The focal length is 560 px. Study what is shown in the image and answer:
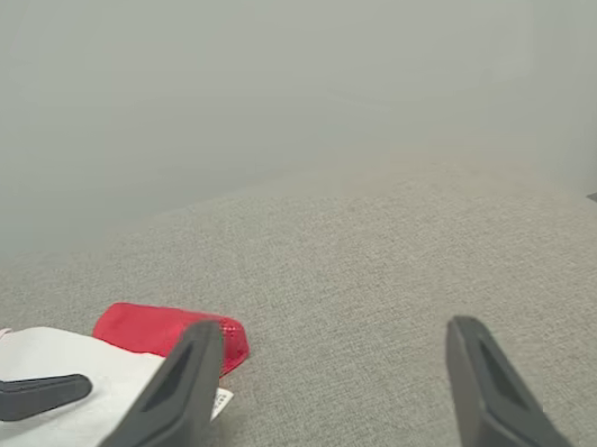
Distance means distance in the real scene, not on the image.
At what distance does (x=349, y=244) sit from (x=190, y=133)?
1.453 feet

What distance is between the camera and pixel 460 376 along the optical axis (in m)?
0.092

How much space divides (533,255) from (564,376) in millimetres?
103

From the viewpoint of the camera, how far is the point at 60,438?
0.668 ft

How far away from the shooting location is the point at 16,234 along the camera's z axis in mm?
758

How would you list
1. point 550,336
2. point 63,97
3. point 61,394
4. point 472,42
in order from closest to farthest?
1. point 61,394
2. point 550,336
3. point 63,97
4. point 472,42

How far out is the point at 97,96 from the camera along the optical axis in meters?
0.709

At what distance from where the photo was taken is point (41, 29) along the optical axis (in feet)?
2.191

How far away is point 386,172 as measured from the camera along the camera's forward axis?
1.556 ft

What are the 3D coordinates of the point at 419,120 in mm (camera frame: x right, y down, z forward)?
(175, -147, 816)

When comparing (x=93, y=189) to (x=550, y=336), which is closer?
(x=550, y=336)

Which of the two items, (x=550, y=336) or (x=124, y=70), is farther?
(x=124, y=70)

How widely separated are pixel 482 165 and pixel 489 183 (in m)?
0.045

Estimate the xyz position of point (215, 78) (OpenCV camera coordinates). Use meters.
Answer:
(-0.104, -0.181, 0.731)

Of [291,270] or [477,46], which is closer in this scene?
[291,270]

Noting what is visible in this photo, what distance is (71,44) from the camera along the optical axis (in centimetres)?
68.1

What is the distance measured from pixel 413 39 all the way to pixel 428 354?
597 millimetres

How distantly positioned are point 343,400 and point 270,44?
575mm

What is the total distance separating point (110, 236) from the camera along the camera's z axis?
458mm

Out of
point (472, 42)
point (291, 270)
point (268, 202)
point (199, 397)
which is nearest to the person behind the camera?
point (199, 397)

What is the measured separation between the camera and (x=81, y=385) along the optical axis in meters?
0.216

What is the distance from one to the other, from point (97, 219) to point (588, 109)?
0.756 meters

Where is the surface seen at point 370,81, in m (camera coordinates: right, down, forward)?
(0.098, -0.191, 0.775)
